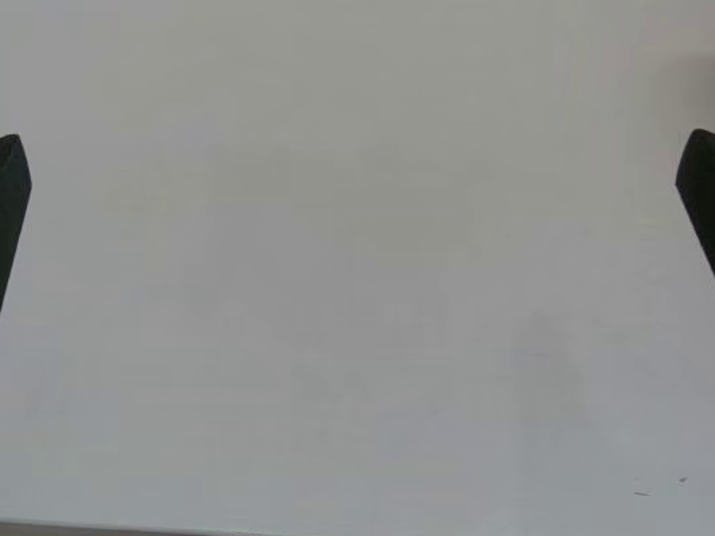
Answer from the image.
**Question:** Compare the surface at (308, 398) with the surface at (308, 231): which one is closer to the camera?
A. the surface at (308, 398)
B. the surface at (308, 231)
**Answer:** A

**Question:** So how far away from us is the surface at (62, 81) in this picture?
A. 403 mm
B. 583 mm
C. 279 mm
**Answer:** A

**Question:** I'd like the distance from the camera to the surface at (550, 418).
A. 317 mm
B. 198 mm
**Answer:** A

